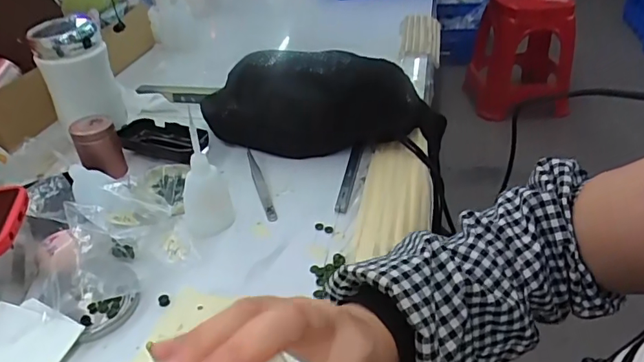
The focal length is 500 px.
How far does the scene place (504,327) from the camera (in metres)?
0.34

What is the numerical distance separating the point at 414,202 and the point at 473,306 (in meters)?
0.20

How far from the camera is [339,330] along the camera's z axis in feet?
0.78

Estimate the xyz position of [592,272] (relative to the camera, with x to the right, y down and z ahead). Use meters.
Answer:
(0.196, 0.066, 0.362)

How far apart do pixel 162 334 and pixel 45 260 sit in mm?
134

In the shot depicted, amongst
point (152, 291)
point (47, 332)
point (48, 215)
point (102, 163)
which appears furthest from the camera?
point (102, 163)

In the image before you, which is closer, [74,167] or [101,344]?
[101,344]

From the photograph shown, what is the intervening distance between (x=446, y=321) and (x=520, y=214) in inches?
4.53

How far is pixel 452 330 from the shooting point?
31.2 centimetres

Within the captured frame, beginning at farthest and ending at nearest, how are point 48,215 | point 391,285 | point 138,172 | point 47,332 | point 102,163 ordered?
point 138,172 > point 102,163 > point 48,215 > point 47,332 > point 391,285

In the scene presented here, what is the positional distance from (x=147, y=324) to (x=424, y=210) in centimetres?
28.0

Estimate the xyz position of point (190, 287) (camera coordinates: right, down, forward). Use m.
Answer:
(-0.112, 0.091, 0.426)

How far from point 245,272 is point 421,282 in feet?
0.63

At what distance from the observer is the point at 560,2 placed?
212.2 centimetres

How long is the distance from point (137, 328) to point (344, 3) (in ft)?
3.51

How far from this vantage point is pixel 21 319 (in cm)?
38.0

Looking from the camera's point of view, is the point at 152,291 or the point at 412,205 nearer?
the point at 152,291

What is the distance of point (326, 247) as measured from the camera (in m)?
0.46

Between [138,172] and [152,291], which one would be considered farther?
[138,172]

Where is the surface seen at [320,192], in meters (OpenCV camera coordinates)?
(-0.002, 0.012, 0.532)

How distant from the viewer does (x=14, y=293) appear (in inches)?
16.50

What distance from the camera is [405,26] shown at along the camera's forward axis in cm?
90.4

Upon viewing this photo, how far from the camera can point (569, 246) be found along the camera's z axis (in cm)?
36.1
